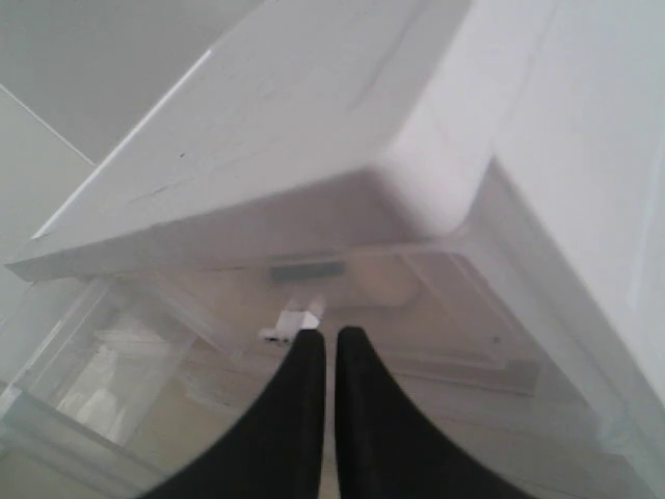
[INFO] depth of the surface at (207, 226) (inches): 5.1
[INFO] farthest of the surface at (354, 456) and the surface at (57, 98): surface at (57, 98)
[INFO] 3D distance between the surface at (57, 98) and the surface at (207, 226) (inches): 29.7
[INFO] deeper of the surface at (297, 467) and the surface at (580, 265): surface at (580, 265)
